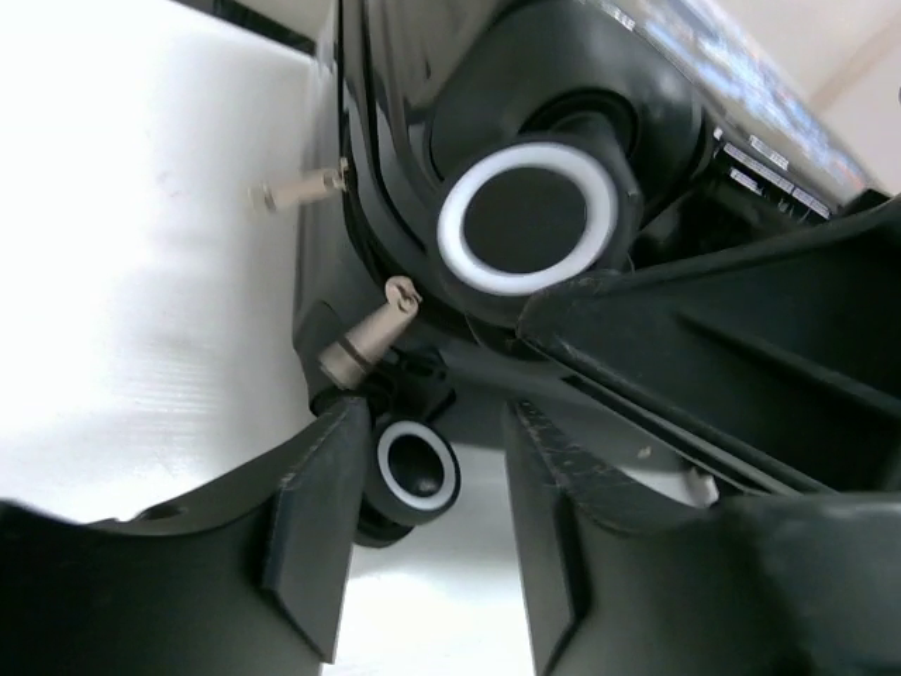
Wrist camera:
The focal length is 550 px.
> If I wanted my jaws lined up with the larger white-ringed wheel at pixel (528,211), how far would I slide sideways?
right by 2.7 cm
